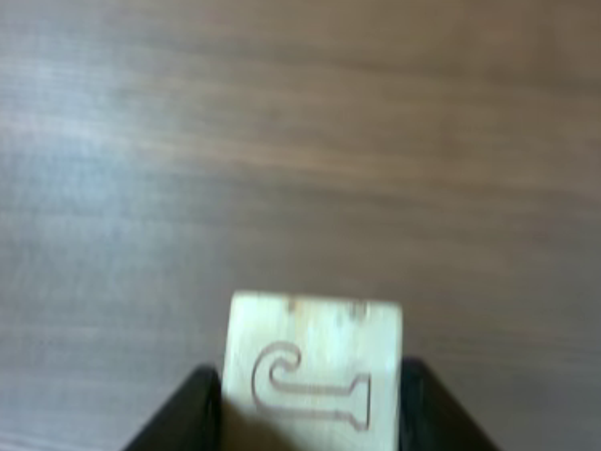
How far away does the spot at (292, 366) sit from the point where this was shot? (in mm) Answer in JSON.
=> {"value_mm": 87}
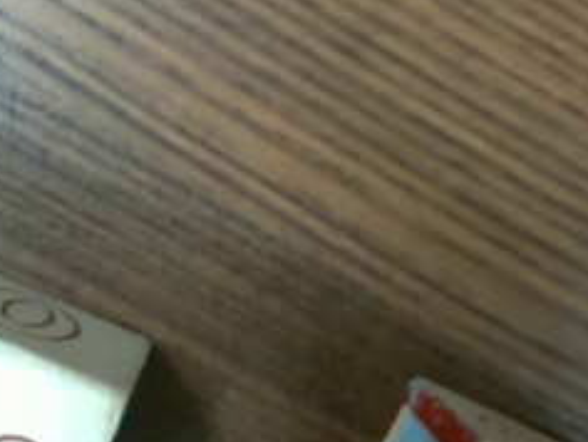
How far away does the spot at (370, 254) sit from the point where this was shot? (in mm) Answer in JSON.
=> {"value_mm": 114}
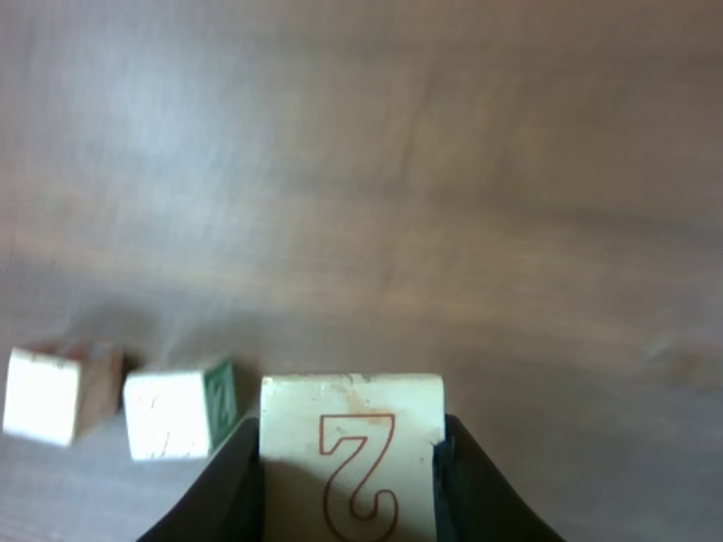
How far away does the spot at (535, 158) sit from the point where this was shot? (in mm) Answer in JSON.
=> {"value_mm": 184}
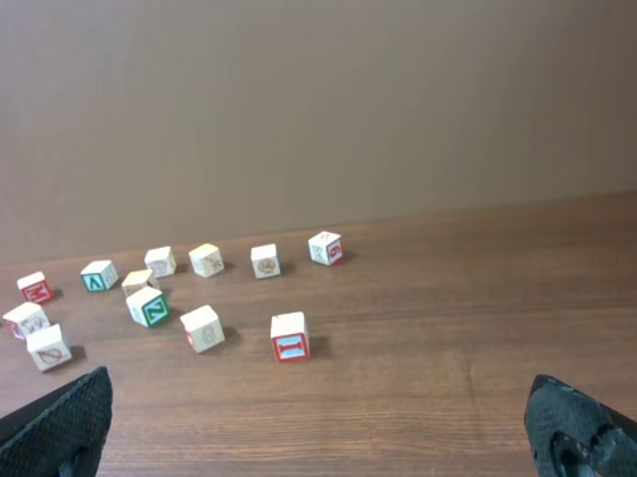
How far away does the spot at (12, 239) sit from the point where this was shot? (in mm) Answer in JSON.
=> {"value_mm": 689}
